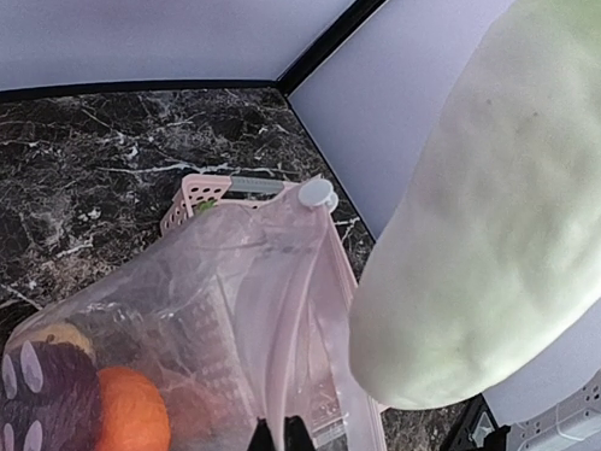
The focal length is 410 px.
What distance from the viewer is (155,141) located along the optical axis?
50.9 cm

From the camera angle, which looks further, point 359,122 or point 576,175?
point 359,122

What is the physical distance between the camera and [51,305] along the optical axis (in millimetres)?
318

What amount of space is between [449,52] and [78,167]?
1.977ft

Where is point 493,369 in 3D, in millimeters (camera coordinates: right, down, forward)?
(46, 34, 86)

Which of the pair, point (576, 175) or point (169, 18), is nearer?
point (576, 175)

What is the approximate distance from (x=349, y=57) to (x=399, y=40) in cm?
10.7

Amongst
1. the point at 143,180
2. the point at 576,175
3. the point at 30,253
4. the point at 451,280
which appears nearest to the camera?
the point at 576,175

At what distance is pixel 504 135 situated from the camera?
0.06 m

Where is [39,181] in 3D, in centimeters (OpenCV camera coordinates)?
(-27.5, -4.5, 37.4)

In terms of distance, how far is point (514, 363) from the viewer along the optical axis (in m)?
0.08

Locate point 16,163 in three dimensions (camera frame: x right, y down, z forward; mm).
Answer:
(-301, -65, 364)

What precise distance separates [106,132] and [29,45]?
14.7 cm

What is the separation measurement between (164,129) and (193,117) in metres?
0.06

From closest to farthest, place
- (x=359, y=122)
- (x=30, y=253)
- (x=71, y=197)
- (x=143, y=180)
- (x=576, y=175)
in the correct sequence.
(x=576, y=175) → (x=30, y=253) → (x=71, y=197) → (x=143, y=180) → (x=359, y=122)

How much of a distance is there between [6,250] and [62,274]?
6.1cm

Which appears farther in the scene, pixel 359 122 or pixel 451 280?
pixel 359 122

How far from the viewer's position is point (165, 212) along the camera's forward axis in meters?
0.47

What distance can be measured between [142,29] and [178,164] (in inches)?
7.42

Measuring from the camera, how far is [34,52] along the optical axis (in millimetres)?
386

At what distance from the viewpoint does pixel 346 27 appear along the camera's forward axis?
711 millimetres

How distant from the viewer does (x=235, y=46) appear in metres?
0.63

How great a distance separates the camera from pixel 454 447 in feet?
1.99
